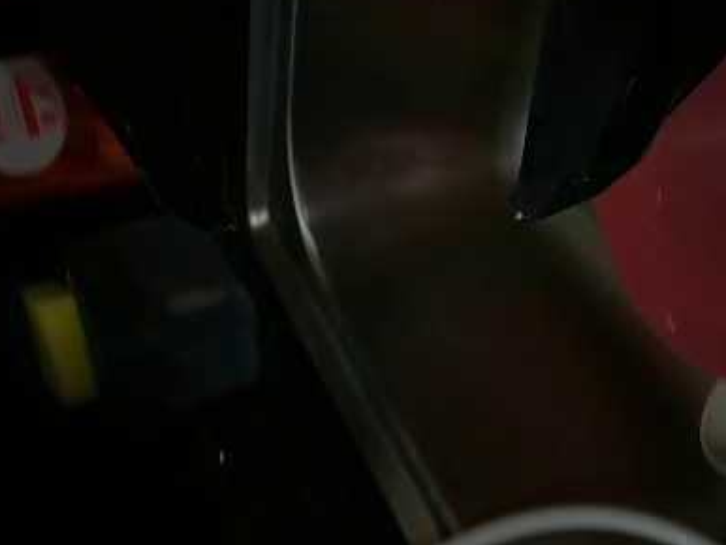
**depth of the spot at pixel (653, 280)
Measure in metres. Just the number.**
0.441

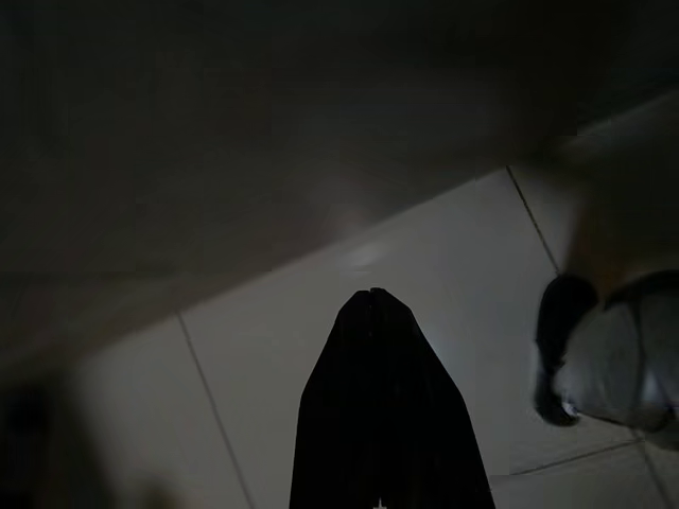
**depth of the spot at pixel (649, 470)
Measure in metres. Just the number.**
0.542

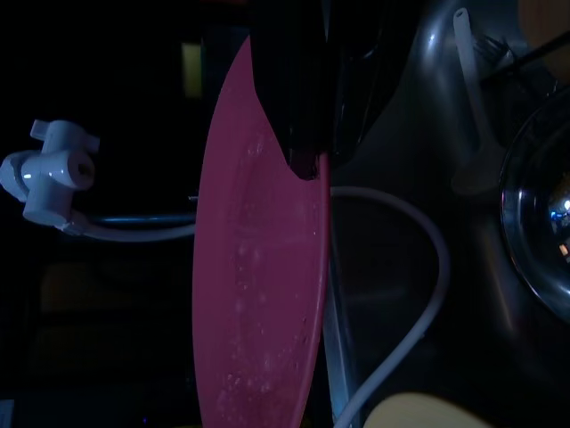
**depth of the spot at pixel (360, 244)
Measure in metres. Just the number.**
0.394

